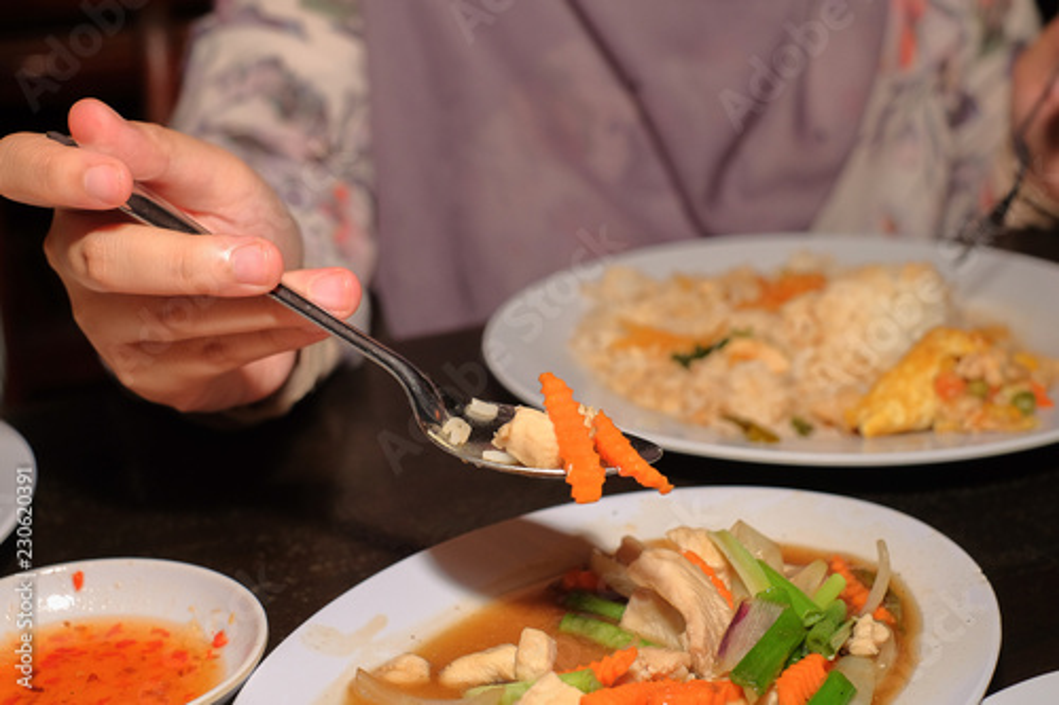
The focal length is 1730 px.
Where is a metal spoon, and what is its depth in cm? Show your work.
Position in the image: (375, 352)
Opposite edges: (49, 136), (613, 471)
Span in the image = √((613 - 49)² + (471 - 136)²) = 656 px
True span ≈ 18.4 cm
Depth = focal length × true span / span in the image = 1730 × 18.4 / 656 = 48.5 cm
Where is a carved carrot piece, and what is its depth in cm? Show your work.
Position in the image: (572, 441)
Opposite edges: (549, 373), (594, 500)
Span in the image = √((594 - 549)² + (500 - 373)²) = 135 px
True span ≈ 3.6 cm
Depth = focal length × true span / span in the image = 1730 × 3.6 / 135 = 46.1 cm
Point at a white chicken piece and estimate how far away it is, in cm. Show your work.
Position in the image: (687, 602)
Opposite edges: (653, 549), (712, 674)
Span in the image = √((712 - 653)² + (674 - 549)²) = 138 px
True span ≈ 3.6 cm
Depth = focal length × true span / span in the image = 1730 × 3.6 / 138 = 45.1 cm
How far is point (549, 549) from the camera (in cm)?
50.4
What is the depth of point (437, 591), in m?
0.48
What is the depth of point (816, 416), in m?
0.60
